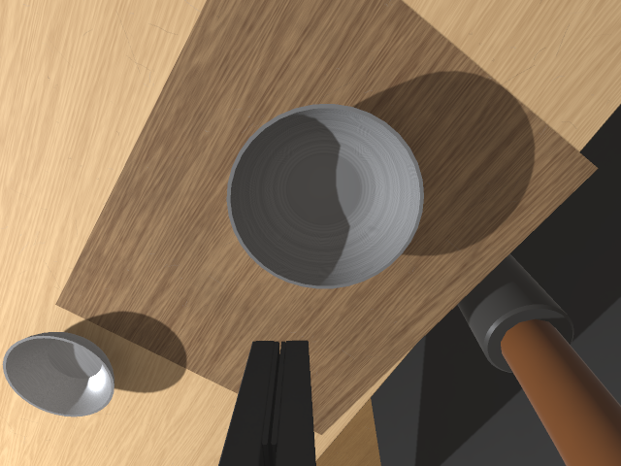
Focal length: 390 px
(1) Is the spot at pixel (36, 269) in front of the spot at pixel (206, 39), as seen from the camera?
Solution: No.
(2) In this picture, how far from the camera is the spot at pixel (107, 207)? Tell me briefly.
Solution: The camera is 0.37 metres from the spot at pixel (107, 207).
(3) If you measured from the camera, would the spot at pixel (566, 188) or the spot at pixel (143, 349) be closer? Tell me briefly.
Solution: the spot at pixel (566, 188)
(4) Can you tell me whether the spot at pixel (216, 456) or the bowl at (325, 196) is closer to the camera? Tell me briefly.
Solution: The bowl at (325, 196) is closer to the camera.
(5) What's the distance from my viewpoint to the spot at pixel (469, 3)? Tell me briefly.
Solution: The depth is 0.29 metres.
